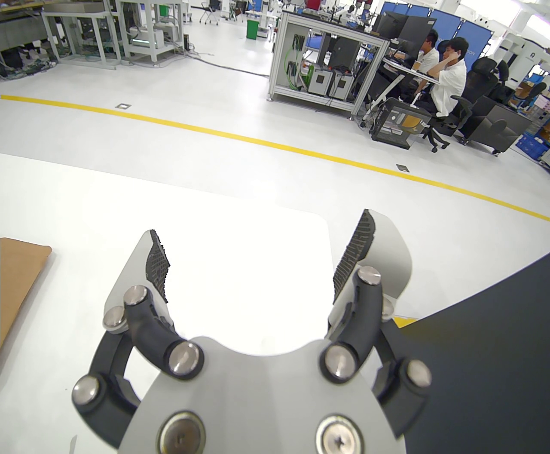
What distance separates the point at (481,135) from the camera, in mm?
It's 2724 mm away.

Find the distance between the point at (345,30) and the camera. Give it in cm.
208.6 cm or so.

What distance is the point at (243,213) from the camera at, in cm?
Looks like 42.8 cm.

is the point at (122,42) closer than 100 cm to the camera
No

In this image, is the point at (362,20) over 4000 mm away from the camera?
No

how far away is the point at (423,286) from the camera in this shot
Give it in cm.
Around 118.3 cm.

